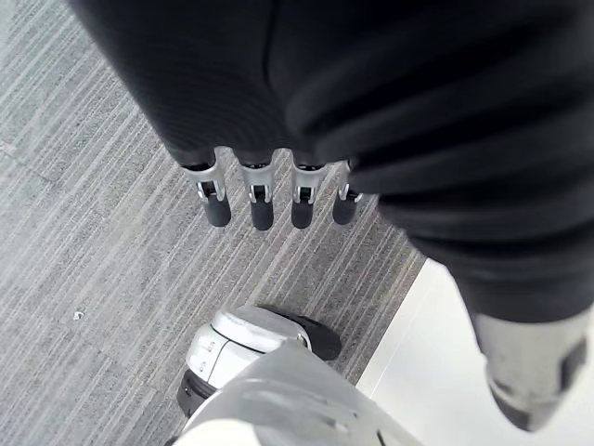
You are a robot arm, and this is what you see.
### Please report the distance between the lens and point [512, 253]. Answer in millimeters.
65 millimeters

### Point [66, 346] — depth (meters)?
0.542 meters

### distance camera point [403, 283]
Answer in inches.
22.1 inches

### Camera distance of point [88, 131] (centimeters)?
58.1 centimeters

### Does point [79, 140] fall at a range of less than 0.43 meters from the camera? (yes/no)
no

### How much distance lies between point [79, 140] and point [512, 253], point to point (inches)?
29.7 inches

